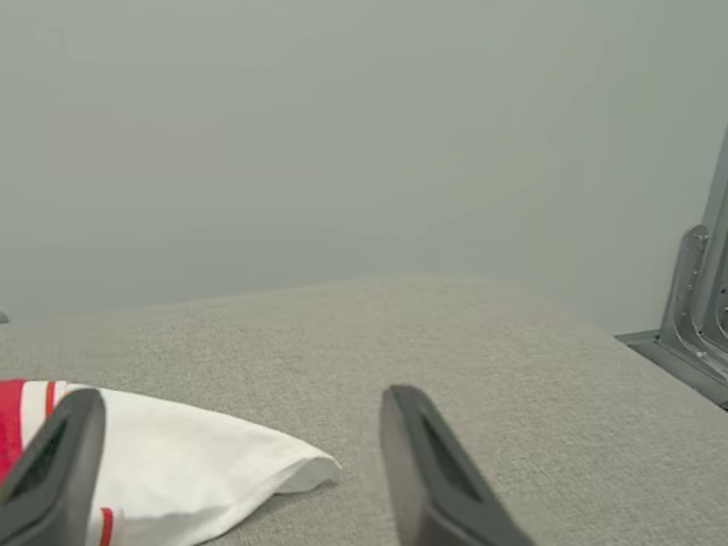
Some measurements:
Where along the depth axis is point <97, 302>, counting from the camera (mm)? 807 mm
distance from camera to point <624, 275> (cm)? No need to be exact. 108 cm
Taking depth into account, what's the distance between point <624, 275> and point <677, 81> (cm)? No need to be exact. 27 cm
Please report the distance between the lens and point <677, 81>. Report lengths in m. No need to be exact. 0.98 m
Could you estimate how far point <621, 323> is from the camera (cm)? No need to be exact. 110 cm
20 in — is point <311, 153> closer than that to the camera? no
